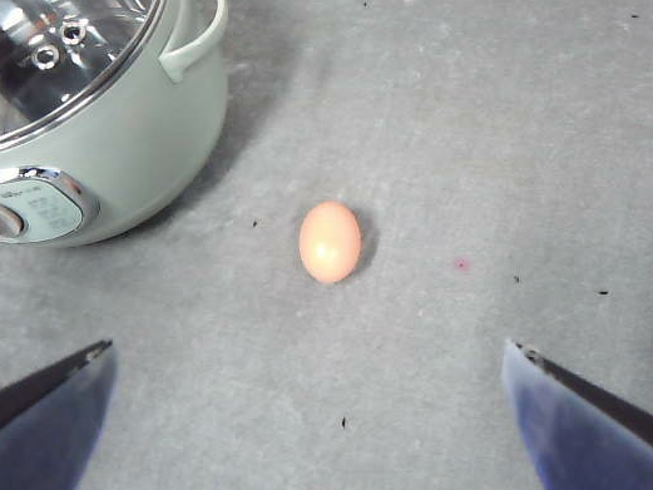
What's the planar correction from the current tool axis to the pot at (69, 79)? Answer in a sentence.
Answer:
The alignment correction needed for the pot at (69, 79) in gripper coordinates is 20 centimetres left and 3 centimetres up.
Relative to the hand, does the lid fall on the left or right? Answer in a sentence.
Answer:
Relative to the gripper, the lid is on the left.
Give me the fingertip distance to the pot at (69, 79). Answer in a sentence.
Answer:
Distance from the claw tips to the pot is estimated at 41 centimetres.
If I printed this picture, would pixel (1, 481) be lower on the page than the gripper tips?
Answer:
Yes.
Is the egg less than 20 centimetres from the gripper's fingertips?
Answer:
No.
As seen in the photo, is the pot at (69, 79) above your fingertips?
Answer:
Yes.
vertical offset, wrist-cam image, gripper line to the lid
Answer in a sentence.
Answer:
To bring the jaws onto the lid vertically in the wrist view, the gripper should travel 5 centimetres up.
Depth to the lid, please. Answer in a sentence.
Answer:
The distance from the camera to the lid comes out to 44 centimetres.
